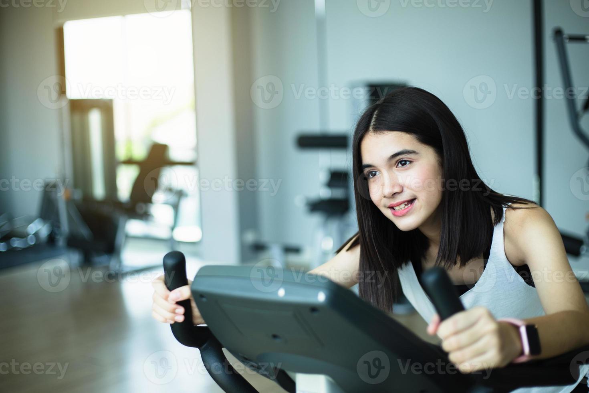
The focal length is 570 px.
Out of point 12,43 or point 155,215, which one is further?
point 155,215

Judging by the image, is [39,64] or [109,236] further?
[109,236]

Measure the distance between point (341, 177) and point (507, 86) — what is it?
1.22 m

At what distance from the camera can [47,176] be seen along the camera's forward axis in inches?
119

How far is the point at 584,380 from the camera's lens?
1259 millimetres

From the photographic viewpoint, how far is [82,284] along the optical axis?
402cm

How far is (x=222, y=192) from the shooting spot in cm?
428

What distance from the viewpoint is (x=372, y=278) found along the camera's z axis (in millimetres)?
1288

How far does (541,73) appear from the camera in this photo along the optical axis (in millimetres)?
3051

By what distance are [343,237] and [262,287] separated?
330 cm

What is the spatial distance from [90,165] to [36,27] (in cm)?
156

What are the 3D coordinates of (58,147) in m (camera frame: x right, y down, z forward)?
(-1.42, -0.29, 3.45)

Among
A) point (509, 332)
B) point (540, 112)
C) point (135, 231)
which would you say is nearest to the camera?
point (509, 332)

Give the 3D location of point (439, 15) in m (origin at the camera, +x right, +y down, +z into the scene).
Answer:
(0.99, -1.23, 3.89)

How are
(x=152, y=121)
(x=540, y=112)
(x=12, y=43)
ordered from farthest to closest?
1. (x=152, y=121)
2. (x=540, y=112)
3. (x=12, y=43)

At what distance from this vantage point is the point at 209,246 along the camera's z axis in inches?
167

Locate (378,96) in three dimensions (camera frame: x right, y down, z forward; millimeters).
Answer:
(478, -567, 3238)

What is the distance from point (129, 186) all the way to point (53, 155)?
2.43ft

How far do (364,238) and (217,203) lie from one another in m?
3.10

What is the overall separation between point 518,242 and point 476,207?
12 cm

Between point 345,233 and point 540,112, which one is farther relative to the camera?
point 345,233

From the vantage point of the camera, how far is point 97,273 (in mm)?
4242

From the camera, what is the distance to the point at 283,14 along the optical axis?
14.7 feet
